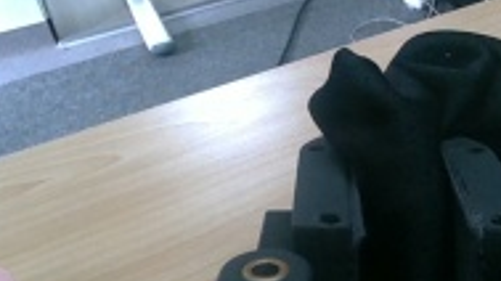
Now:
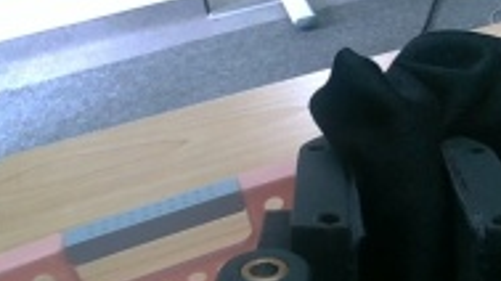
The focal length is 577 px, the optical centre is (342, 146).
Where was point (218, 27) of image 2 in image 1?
[68, 57]
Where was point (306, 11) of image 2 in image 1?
[162, 36]
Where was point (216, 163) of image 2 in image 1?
out of view
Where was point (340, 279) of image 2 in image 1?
on the gripper
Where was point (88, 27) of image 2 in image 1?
out of view
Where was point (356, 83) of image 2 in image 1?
on the gripper
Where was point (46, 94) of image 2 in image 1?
out of view
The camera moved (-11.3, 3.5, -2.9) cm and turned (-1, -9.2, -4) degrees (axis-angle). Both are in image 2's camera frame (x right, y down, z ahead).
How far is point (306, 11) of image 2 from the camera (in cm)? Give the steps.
In image 1: (162, 36)
Lens distortion: small
Corrected for the turn = (162, 36) rotated by (1, 9.2, 4) degrees = (267, 21)
Disparity in x = 267 − 306 = -39 px
Pixels from centre = 267 − 342 = -75 px
Depth = (focal length × move right − pixels from centre × move ahead) ÷ disparity = (577 × (-11.3) − (-75) × (-2.9)) ÷ (-39) = (-6520.1 − 217.5) ÷ (-39) = -6737.6 ÷ (-39) = 172.8 cm
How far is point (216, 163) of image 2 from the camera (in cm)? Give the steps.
In image 1: out of view, so can't triangulate
Depth ≈ 39.7 cm
